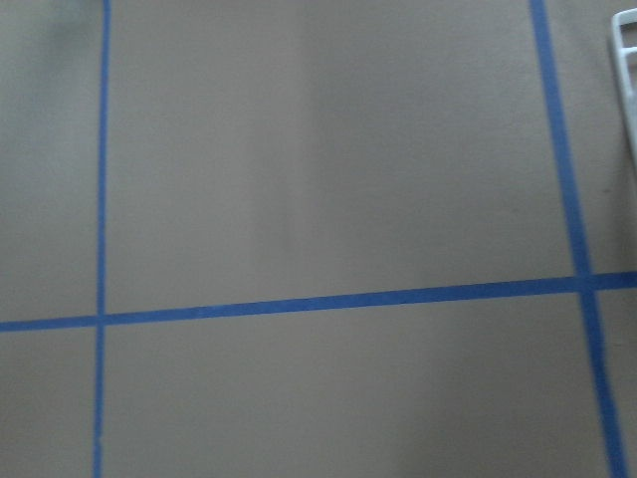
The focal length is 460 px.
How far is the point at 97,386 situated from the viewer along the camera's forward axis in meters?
0.425

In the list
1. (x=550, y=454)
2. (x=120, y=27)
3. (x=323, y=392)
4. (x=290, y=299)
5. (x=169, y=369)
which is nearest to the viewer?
(x=550, y=454)

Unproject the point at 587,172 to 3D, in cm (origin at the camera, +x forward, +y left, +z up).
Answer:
(29.4, -17.2, 4.1)

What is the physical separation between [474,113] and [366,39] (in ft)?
0.366

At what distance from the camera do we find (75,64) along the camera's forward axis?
51.8cm

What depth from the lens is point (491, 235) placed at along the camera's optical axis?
311 millimetres

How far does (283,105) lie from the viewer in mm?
396

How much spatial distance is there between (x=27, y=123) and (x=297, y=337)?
0.426m

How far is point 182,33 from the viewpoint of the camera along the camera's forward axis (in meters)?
0.459

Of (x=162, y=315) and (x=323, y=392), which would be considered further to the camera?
(x=162, y=315)

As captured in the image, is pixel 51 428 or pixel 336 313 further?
pixel 51 428

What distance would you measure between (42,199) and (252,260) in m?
0.281

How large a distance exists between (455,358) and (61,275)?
393mm

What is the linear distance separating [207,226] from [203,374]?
126 mm

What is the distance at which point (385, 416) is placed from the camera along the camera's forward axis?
31.8 centimetres

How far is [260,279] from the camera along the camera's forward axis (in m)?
0.376

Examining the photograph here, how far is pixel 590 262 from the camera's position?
0.285 metres

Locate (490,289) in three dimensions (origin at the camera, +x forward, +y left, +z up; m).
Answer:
(0.305, -0.113, -0.034)

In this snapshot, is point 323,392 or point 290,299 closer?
point 323,392

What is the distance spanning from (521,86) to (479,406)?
219mm

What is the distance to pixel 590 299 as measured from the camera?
28.1 cm

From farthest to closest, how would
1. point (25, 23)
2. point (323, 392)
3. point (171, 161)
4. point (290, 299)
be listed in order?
point (25, 23) > point (171, 161) > point (290, 299) > point (323, 392)

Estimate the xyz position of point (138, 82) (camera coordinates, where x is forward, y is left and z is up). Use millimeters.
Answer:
(472, 186, 159)
